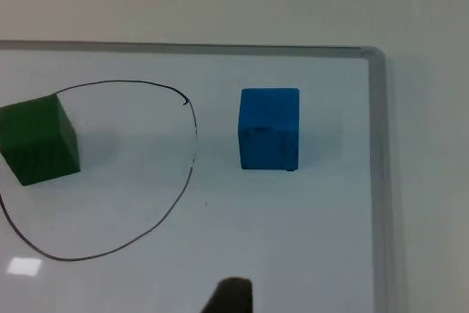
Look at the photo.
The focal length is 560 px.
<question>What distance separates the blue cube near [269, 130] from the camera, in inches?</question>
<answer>17.6 in</answer>
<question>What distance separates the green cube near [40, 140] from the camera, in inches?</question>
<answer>17.8 in</answer>
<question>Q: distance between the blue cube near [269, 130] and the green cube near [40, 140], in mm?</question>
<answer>182 mm</answer>
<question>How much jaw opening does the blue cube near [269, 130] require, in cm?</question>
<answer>4.9 cm</answer>
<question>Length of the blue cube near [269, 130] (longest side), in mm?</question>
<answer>69 mm</answer>
